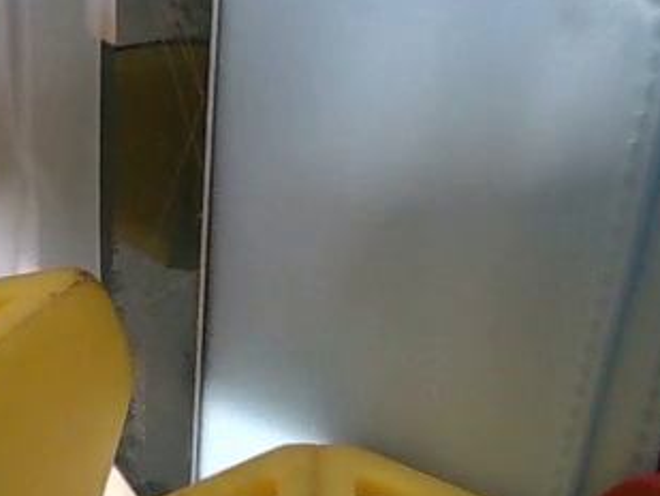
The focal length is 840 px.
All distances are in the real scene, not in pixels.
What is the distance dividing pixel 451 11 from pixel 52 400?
5.1cm

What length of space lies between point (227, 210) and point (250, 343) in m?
0.016

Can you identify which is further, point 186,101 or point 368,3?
point 186,101

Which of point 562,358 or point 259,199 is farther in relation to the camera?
point 259,199

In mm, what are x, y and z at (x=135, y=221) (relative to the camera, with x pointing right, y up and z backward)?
(-28, 4, -120)

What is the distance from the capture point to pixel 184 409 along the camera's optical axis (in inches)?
4.74

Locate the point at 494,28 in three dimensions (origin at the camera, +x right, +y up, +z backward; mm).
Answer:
(13, 18, -67)

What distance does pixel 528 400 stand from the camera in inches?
2.94

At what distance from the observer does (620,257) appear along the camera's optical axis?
65 mm

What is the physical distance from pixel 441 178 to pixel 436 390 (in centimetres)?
2.1

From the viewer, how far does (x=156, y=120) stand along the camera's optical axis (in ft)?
0.358

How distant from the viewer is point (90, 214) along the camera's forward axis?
13.2 centimetres

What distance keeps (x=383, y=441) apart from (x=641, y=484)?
0.029m

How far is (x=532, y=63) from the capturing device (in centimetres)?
6.6

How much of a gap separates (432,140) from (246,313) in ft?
0.124

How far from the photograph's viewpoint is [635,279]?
0.215 ft

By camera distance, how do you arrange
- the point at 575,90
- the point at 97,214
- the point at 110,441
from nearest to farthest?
1. the point at 575,90
2. the point at 110,441
3. the point at 97,214

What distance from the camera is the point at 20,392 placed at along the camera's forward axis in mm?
75

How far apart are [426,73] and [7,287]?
46 millimetres

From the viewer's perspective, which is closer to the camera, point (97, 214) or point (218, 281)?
point (218, 281)

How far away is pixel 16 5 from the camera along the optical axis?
137mm

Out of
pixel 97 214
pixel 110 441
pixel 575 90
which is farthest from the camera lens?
pixel 97 214

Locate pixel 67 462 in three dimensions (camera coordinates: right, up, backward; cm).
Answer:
(-2.5, -2.0, -8.1)
